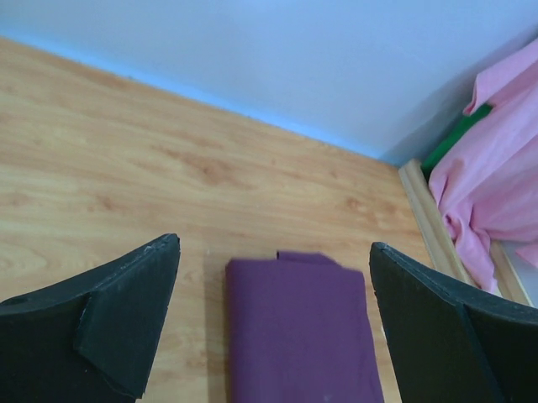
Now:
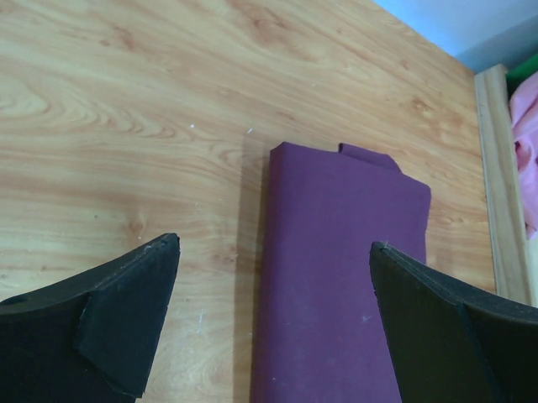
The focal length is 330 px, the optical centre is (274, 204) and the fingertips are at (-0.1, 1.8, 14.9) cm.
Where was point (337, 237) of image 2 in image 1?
[287, 328]
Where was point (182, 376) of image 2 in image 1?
out of view
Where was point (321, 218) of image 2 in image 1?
[270, 315]
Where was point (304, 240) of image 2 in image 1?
[259, 336]
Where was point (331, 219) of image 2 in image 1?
[279, 314]
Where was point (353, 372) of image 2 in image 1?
out of view
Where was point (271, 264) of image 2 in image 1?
[233, 361]
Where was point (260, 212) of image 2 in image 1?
[223, 318]
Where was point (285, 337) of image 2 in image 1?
out of view
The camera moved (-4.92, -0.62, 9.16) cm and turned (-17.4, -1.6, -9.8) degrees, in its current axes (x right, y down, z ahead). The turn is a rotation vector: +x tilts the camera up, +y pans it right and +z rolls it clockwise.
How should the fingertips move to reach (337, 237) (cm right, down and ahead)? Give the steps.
Match in image 1: (287, 328)
Lens distortion: small
Corrected for the turn = (287, 328) rotated by (17.4, 1.6, 9.8) degrees = (283, 224)
Parallax in x = 283 - 337 = -54 px
Pixels from centre = 283 - 274 = 9 px
Depth = (focal length * move right - pixels from centre * move ahead) / parallax = (330 * (-4.92) - 9 * 9.16) / (-54) = (-1623.6 - 82.44) / (-54) = -1706.04 / (-54) = 31.6 cm
Right of the camera = (x - centre x) * depth / focal length = (337 - 274) * 31.6 / 330 = 6.0 cm
Down from the camera = (y - centre y) * depth / focal length = (237 - 204) * 31.6 / 330 = 3.2 cm
Offset = (right, down, depth) - fingertips = (6.0, 3.2, 31.6) - (-0.1, 1.8, 14.9) = (6.1, 1.4, 16.7) cm
Would closing now pinch that exact spot? no
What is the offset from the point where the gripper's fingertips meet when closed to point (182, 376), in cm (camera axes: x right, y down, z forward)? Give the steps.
Match in image 1: out of view, so can't triangulate
Estimated depth: about 27.7 cm
Right of the camera: about -7.8 cm
Down from the camera: about 14.7 cm
Offset = (right, down, depth) - fingertips = (-7.8, 14.7, 27.7) - (-0.1, 1.8, 14.9) = (-7.7, 12.9, 12.8) cm
Would closing now pinch that exact spot? no
